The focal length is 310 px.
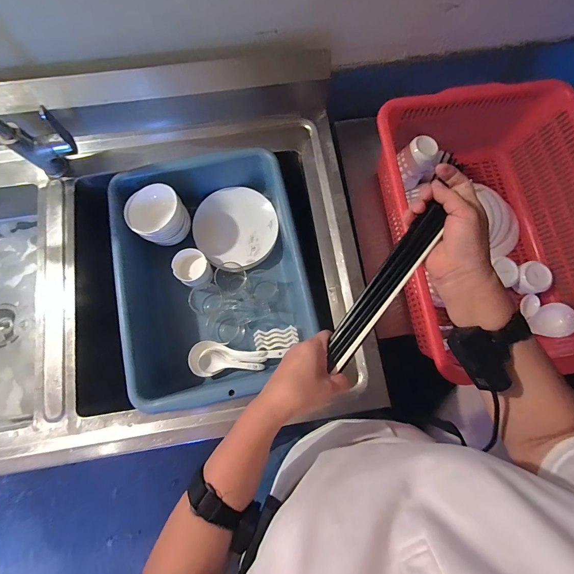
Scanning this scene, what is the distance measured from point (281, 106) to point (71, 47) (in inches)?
19.01

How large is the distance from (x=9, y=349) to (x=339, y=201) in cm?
86.2

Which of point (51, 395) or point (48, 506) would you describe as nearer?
point (51, 395)

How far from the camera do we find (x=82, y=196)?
0.687 meters

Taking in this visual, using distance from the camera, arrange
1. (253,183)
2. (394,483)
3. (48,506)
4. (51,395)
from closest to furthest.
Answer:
(394,483) → (51,395) → (253,183) → (48,506)

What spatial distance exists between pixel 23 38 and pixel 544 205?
119.9cm

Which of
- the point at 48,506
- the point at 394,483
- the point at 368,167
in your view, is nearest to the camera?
the point at 394,483

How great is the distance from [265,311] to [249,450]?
44.6 cm

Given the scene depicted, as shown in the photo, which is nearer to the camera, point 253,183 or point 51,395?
point 51,395

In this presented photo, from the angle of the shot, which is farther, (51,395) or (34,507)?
(34,507)

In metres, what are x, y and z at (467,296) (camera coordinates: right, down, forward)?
(0.198, 0.011, 0.332)

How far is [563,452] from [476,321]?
14.0 cm

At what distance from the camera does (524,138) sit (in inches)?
30.05

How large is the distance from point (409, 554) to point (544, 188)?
2.835ft

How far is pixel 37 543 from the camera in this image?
1.327m

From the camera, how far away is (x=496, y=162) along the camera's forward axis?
82.9 centimetres

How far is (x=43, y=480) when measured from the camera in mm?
1366

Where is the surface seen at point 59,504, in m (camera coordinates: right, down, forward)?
(-0.975, 0.933, 1.337)

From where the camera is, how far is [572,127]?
65.3cm

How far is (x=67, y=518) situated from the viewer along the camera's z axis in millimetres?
1337

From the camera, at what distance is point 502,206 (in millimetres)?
759

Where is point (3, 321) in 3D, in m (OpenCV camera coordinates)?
(-0.752, 0.090, 0.830)

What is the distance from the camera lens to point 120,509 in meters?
1.367
